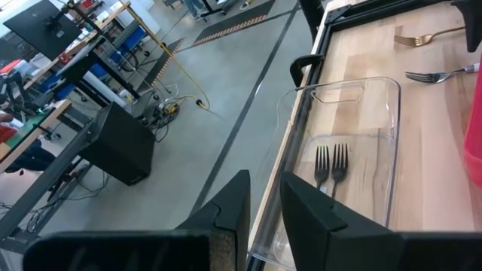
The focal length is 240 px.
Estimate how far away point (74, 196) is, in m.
2.656
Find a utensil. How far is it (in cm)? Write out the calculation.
Position in the image: (321, 160)
Endpoints: (320, 186), (324, 146)
Span in the image = √((324 - 320)² + (186 - 146)²) = 40 px
Real span ≈ 6.8 cm
Depth = focal length × real span / span in the image = 240 × 6.8 / 40 = 40.8 cm
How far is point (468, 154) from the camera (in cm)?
24.4
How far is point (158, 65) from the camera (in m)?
4.151
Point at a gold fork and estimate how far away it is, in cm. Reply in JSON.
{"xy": [417, 41], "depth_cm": 45.6}
